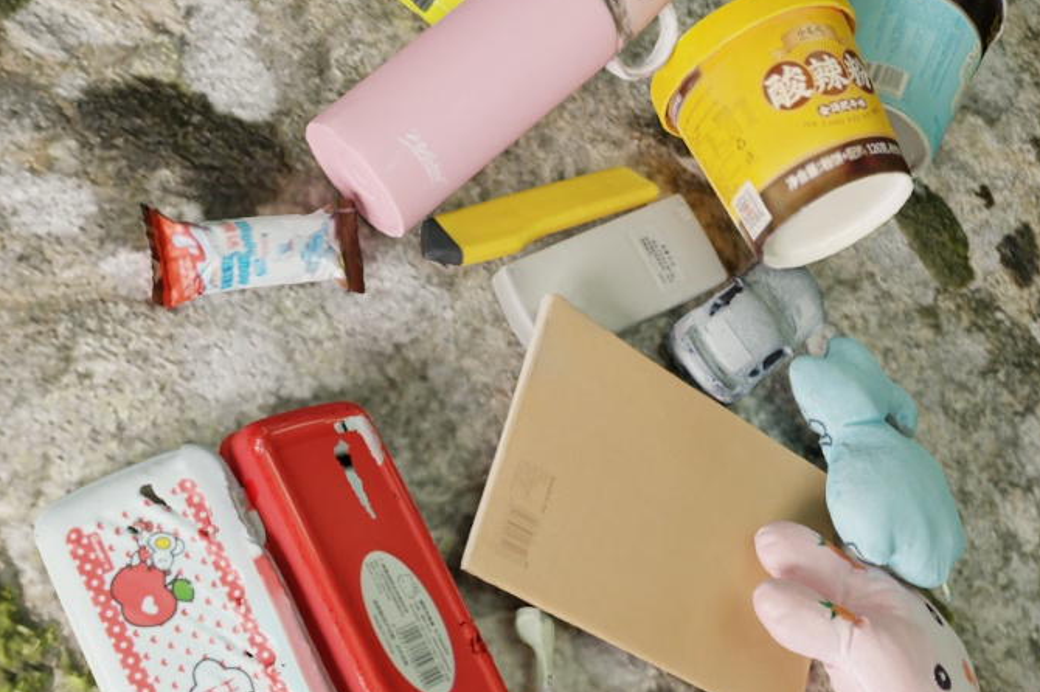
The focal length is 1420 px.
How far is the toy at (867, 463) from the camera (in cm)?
78.0
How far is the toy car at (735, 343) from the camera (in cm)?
78.4
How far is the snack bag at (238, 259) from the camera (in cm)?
64.2
